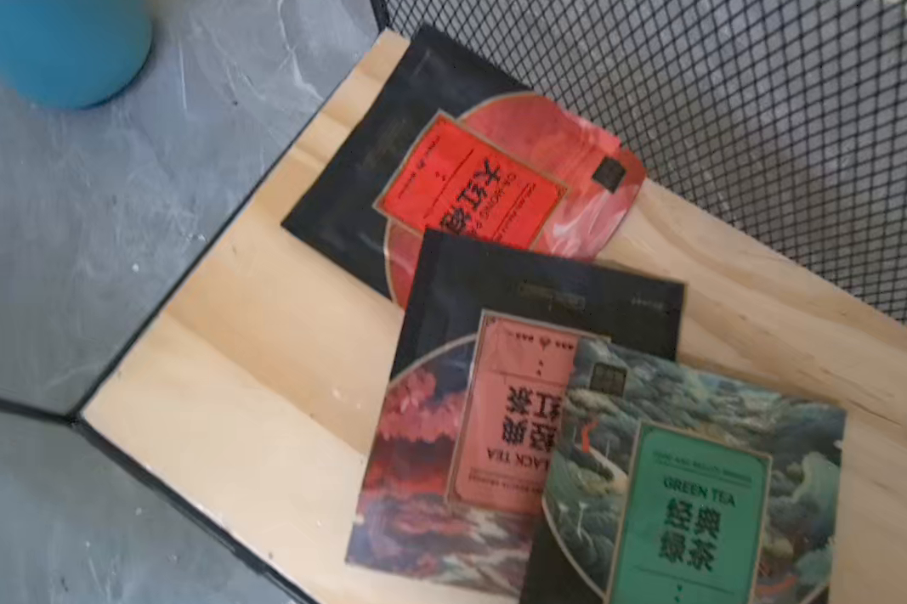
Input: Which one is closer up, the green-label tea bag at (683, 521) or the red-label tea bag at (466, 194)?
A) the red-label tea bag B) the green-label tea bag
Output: B) the green-label tea bag
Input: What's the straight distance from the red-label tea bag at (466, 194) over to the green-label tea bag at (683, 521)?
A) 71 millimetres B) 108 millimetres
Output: B) 108 millimetres
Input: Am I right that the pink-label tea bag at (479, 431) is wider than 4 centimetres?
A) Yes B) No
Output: B) No
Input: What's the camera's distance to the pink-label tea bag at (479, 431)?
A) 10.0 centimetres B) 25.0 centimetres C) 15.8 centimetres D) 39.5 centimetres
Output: C) 15.8 centimetres
